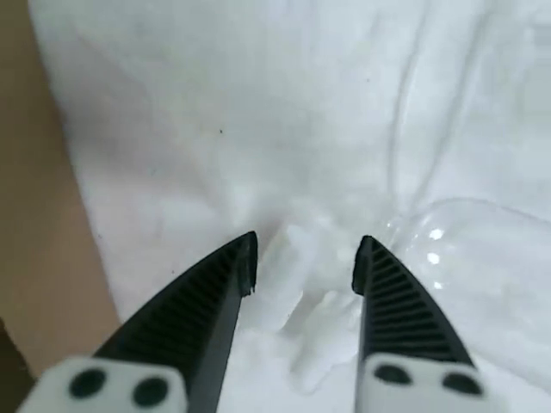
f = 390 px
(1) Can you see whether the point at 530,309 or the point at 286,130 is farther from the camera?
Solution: the point at 530,309
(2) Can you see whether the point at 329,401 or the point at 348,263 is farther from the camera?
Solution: the point at 329,401
